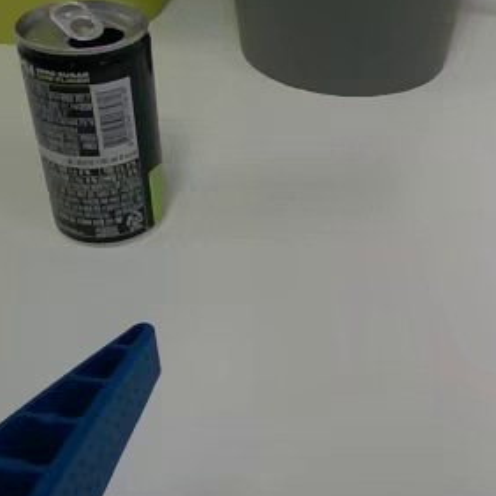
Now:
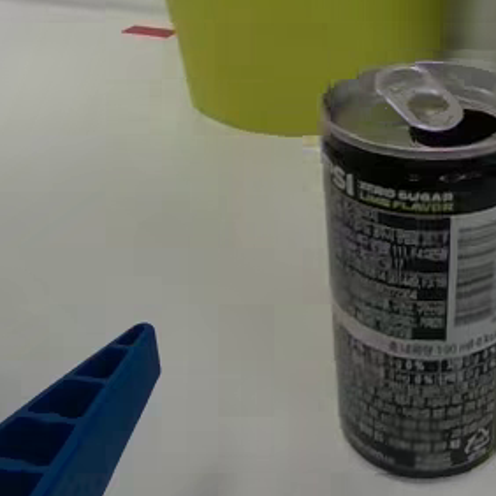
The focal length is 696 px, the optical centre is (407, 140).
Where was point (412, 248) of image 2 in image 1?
[70, 104]
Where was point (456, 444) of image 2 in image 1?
[119, 219]
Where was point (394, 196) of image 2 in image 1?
[55, 75]
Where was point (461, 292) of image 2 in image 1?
[105, 128]
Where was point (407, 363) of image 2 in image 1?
[79, 171]
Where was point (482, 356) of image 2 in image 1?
[126, 166]
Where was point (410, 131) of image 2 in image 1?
[69, 40]
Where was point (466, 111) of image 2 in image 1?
[106, 28]
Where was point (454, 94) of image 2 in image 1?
[100, 18]
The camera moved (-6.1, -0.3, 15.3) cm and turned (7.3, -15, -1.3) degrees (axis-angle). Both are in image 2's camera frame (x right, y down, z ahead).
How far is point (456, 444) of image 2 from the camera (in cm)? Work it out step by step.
Match in image 1: (119, 219)
Lens distortion: small
Without the rotation = (119, 219) rotated by (-7.3, 15, 1.3) degrees = (309, 298)
Parallax in x = 309 - 456 = -147 px
Pixels from centre = 309 - 407 = -98 px
Depth = (focal length * move right - pixels from centre * move ahead) / parallax = (696 * (-6.1) - (-98) * 15.3) / (-147) = (-4245.6 - (-1499.4)) / (-147) = -2746.2 / (-147) = 18.7 cm
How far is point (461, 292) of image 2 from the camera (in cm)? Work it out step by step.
Match in image 1: (105, 128)
Lens distortion: small
Without the rotation = (105, 128) rotated by (-7.3, 15, 1.3) degrees = (302, 211)
Parallax in x = 302 - 461 = -159 px
Pixels from centre = 302 - 407 = -105 px
Depth = (focal length * move right - pixels from centre * move ahead) / parallax = (696 * (-6.1) - (-105) * 15.3) / (-159) = (-4245.6 - (-1606.5)) / (-159) = -2639.1 / (-159) = 16.6 cm
